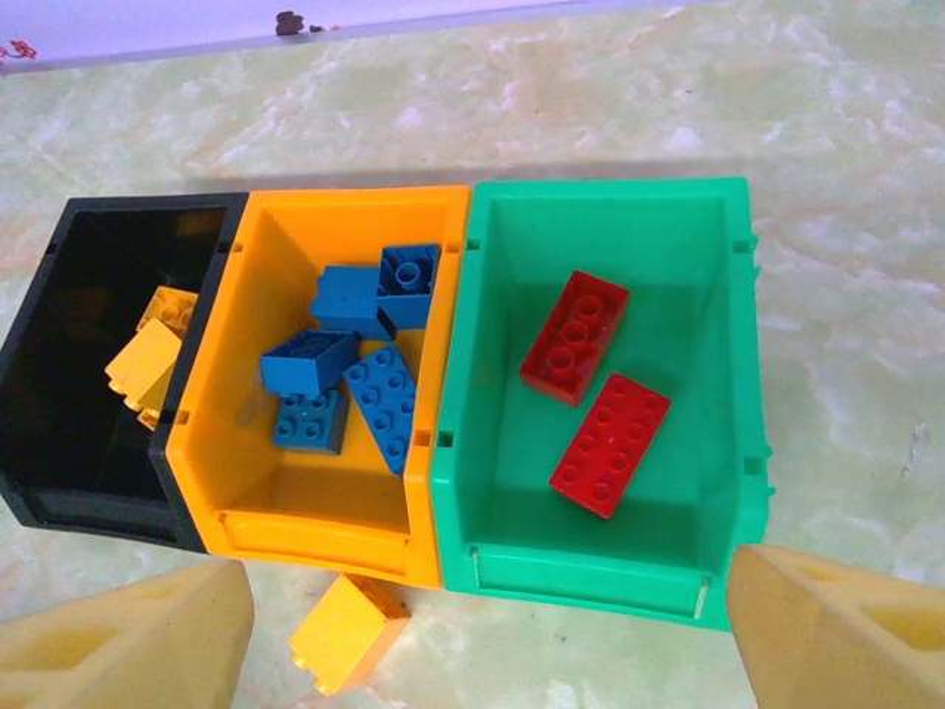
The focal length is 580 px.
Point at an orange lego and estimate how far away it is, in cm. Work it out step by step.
Pixel: (356, 621)
Edges: (313, 610), (379, 661)
Size in the image = √((379 − 313)² + (661 − 610)²) = 83 px
Physical size ≈ 3.9 cm
Depth = focal length × physical size / size in the image = 580 × 3.9 / 83 = 27.3 cm
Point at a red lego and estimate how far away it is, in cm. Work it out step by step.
Pixel: (598, 464)
Edges: (578, 502), (640, 385)
Size in the image = √((640 − 578)² + (502 − 385)²) = 132 px
Physical size ≈ 6.3 cm
Depth = focal length × physical size / size in the image = 580 × 6.3 / 132 = 27.7 cm
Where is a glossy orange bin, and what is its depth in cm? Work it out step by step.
Pixel: (356, 501)
Edges: (299, 561), (328, 191)
Size in the image = √((328 − 299)² + (561 − 191)²) = 371 px
Physical size ≈ 18.0 cm
Depth = focal length × physical size / size in the image = 580 × 18.0 / 371 = 28.1 cm
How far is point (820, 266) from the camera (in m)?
0.302
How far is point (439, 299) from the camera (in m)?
0.253
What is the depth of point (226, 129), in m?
0.440
